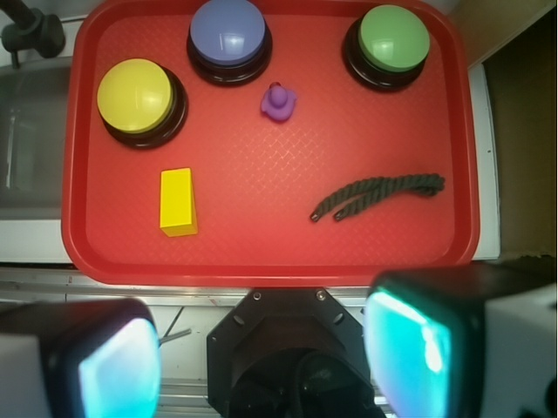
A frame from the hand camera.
What's the distance to the grey sink @ 26,131 from the camera position?
29.1 centimeters.
Tell me the distance between the camera and the grey faucet @ 26,36.
26.1 centimeters.
Can you tell how far the point at 164,30 is from the camera?
28.8 centimeters.
So which is further, the yellow button @ 135,97 or the point at 370,129?
The point at 370,129.
Depth reading at the red tray @ 262,252?
27.9 centimeters.
How far away from the viewer does the purple button @ 228,36 sit?
25.5 centimeters.
